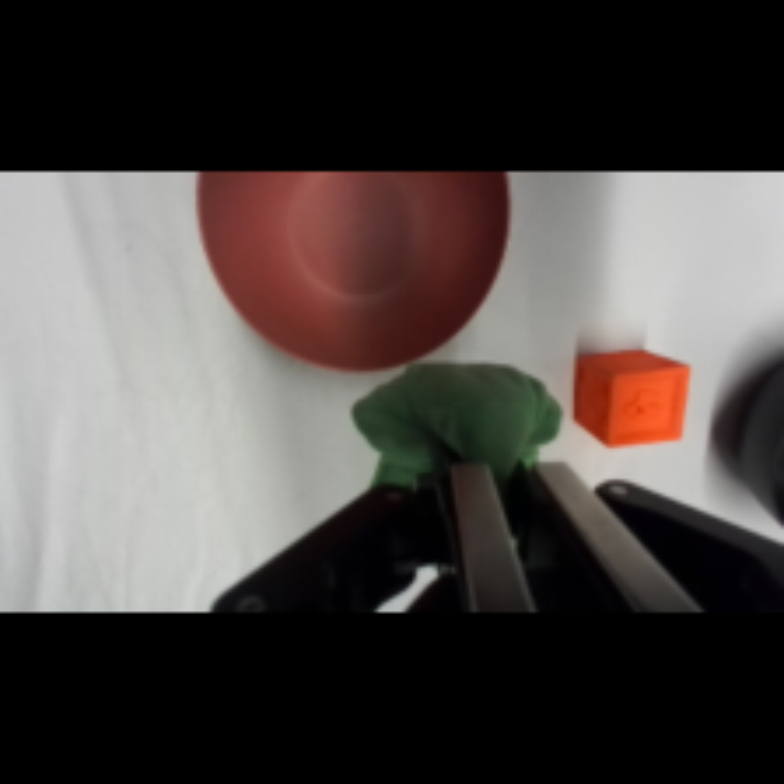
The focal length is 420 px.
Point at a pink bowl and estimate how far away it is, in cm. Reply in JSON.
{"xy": [355, 260], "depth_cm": 29.7}
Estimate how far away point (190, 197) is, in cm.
28.1
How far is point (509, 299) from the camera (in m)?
0.32
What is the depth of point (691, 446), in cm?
36.6
